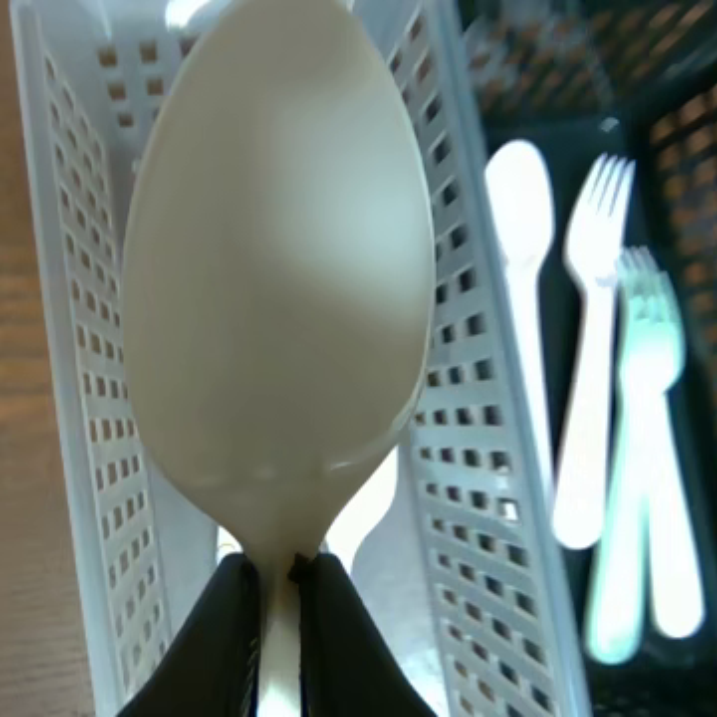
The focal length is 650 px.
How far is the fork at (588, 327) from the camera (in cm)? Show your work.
Real size ≈ 16.3 cm
Edges: (570, 546), (603, 155)
Apparent size = √((603 - 570)² + (546 - 155)²) = 392 px
Distance from the camera = focal length × real size / apparent size = 650 × 16.3 / 392 = 27.0 cm
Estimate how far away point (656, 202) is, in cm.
27.0
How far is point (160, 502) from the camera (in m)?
0.25
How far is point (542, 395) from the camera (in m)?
0.27
